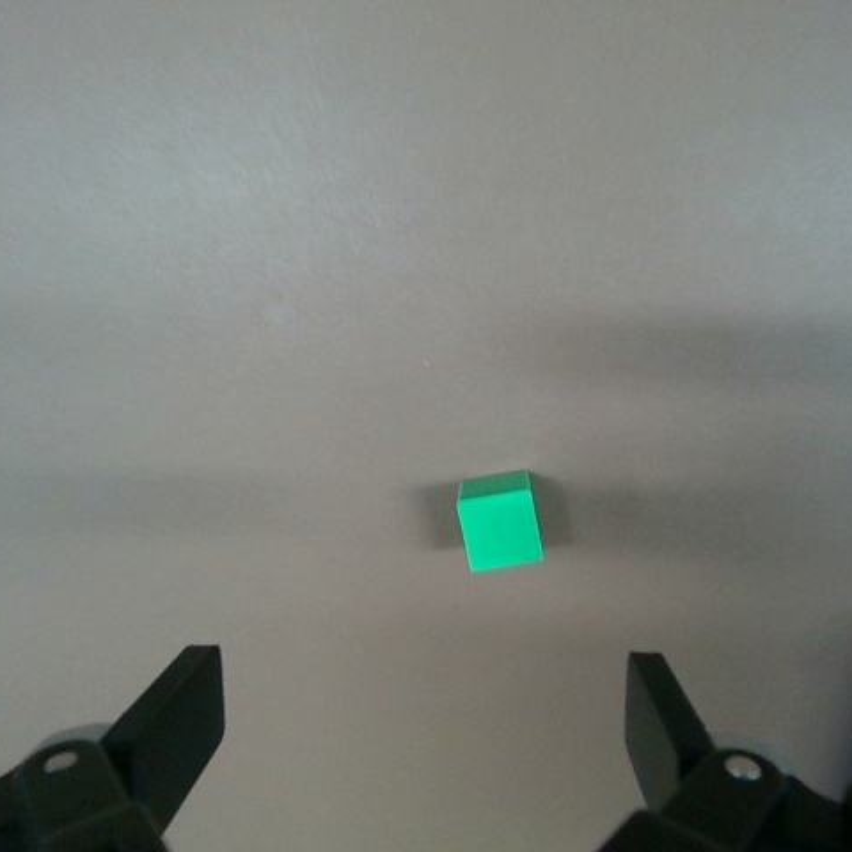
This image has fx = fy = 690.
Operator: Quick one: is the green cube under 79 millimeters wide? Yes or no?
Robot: yes
